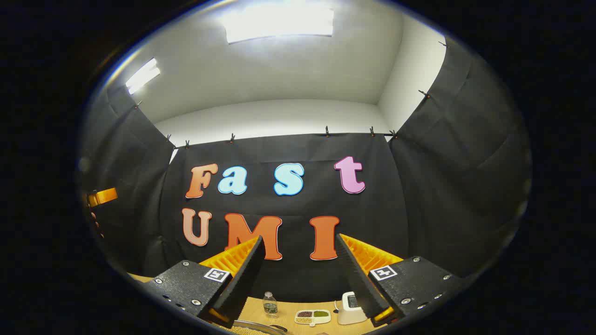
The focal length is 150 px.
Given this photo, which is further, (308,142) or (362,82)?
(362,82)

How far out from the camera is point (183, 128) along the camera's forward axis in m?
2.29

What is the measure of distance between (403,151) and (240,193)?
1.20 metres

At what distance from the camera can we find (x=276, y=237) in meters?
0.71

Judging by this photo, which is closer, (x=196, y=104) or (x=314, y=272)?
(x=314, y=272)

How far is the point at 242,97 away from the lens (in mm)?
2433

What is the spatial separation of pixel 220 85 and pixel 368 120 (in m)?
2.78

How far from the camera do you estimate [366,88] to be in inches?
85.55

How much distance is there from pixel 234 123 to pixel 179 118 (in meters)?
1.81

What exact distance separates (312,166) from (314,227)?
0.43m

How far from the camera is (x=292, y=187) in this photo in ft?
2.85

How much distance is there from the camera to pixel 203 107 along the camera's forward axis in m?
2.48

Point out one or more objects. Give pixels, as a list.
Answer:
- small water bottle (269,304)
- white divided dish (313,316)

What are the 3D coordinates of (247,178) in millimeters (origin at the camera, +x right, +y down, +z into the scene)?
(-337, 51, 920)

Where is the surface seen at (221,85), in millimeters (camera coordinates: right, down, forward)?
(-1411, -1775, 2017)

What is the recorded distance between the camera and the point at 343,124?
2.26 metres

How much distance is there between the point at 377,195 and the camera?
32.29 inches

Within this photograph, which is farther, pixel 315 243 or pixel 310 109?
pixel 310 109
